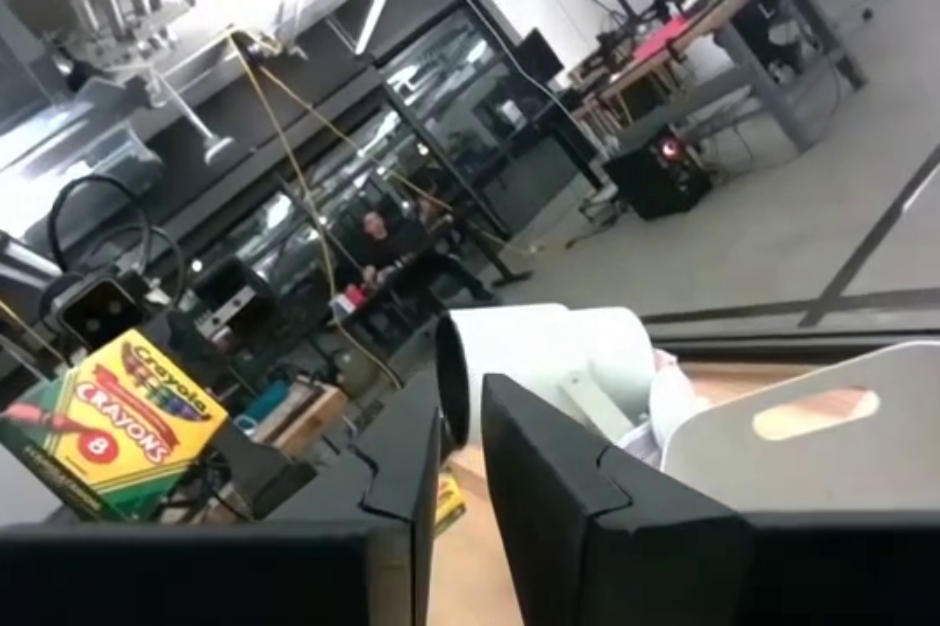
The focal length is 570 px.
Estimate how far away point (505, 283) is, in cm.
520.0
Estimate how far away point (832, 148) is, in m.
2.771
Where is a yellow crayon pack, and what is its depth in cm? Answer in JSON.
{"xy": [111, 426], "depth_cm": 26.7}
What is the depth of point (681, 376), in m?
0.425
